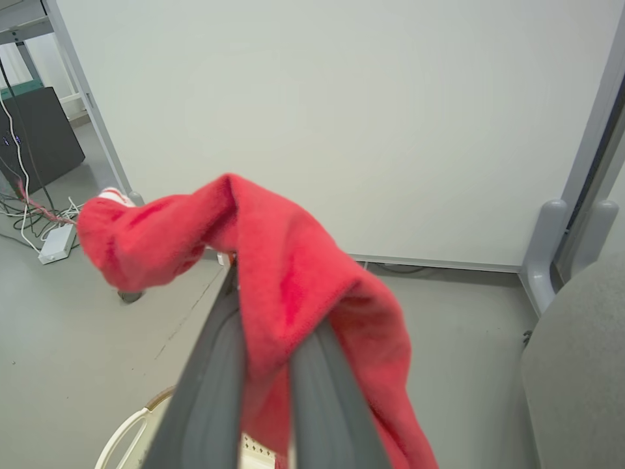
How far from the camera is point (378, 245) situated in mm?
768

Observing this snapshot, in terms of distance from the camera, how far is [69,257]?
101.6cm

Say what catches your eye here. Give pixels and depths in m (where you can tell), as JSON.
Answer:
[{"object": "dark box", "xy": [32, 129], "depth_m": 1.532}, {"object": "red cloth", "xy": [286, 279]}]

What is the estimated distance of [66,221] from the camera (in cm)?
118.8

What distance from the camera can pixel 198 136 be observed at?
0.686m

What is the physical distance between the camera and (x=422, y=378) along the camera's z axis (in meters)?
0.619

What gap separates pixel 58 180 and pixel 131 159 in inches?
56.22

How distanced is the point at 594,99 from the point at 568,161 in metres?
0.102

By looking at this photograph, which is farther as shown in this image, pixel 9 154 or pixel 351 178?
pixel 9 154

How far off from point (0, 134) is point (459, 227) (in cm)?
189.2

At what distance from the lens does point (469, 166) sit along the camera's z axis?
0.622 metres

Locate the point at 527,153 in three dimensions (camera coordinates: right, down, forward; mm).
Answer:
(369, -140, 590)

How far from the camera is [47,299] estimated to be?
0.847 m

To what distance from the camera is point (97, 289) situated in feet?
2.846

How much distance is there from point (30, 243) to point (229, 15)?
118.8cm

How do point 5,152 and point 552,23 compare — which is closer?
point 552,23

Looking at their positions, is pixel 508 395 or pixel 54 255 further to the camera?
pixel 54 255

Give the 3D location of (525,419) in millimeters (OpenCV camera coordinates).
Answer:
(347, 303, 554)
